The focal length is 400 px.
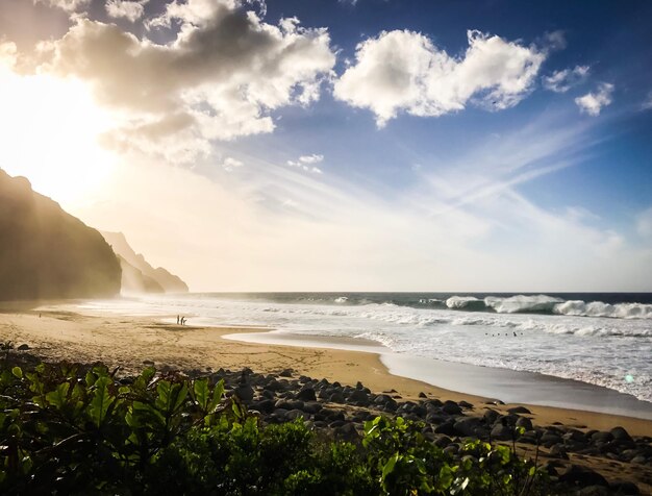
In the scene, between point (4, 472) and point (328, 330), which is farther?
point (328, 330)

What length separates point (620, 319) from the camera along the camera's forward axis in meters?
35.6

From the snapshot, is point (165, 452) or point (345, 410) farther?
point (345, 410)

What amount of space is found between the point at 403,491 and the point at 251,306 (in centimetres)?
6273

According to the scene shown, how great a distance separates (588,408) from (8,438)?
1213 centimetres

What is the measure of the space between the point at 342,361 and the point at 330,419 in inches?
351

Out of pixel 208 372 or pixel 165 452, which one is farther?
pixel 208 372

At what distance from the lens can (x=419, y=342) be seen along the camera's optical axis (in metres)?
22.1

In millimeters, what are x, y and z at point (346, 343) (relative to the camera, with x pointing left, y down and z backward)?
(-1148, 5385, -22375)

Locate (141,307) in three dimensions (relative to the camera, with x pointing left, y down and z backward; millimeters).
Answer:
(25561, 8280, -54750)

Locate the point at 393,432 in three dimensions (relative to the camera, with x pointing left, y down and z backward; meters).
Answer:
(-0.30, 0.83, -1.79)

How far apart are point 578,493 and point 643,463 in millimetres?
2845

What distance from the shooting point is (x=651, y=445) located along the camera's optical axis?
7.49 metres

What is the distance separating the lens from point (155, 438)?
1689 millimetres

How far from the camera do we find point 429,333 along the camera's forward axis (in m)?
25.5

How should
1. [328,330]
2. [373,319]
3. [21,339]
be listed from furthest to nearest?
[373,319] → [328,330] → [21,339]

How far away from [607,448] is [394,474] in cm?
790

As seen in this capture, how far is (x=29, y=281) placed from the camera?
242ft

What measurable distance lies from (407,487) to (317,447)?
2.70 meters

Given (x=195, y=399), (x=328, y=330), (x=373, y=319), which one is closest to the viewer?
(x=195, y=399)

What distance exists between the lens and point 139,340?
2064 cm

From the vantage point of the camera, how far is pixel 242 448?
1687mm

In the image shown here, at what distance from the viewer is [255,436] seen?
1.74 meters
